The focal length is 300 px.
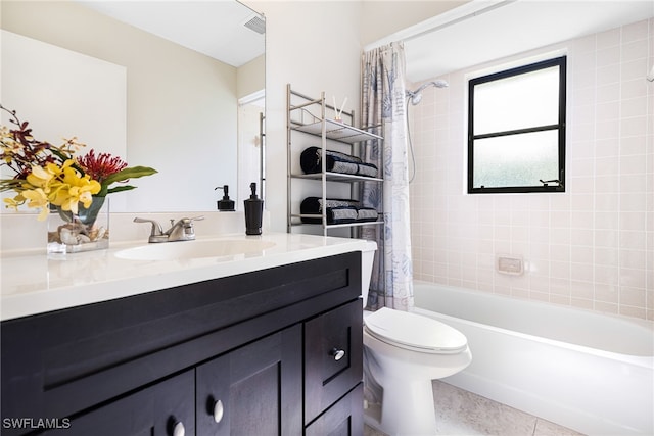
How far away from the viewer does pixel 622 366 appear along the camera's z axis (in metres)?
1.27

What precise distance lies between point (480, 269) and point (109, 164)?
8.01 ft

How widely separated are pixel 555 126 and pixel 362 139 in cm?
142

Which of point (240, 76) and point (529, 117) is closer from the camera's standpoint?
point (240, 76)

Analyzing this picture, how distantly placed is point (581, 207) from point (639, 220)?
27 cm

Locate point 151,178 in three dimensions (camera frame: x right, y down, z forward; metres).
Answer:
(-0.64, -0.14, 1.08)

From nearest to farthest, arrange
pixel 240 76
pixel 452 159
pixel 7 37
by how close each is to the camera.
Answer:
1. pixel 7 37
2. pixel 240 76
3. pixel 452 159

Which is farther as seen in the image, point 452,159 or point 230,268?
point 452,159

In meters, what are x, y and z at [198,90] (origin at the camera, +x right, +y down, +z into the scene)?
(-0.52, -0.52, 1.20)

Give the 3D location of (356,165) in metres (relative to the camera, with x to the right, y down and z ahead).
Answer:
(0.16, -0.29, 1.67)

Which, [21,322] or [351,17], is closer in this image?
[21,322]

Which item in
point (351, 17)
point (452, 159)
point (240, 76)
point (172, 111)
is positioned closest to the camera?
point (172, 111)

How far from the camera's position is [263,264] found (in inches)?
28.8

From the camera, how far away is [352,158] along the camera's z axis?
1.76 meters

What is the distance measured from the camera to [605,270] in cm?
190

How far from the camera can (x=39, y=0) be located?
86cm

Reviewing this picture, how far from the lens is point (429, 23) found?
1.78m

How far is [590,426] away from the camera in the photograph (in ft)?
4.43

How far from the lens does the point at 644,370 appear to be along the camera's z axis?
123 cm

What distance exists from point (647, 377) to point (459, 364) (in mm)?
799

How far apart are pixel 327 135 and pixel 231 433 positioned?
154 cm

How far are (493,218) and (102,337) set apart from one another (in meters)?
2.47

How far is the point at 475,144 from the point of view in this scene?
2.44 meters
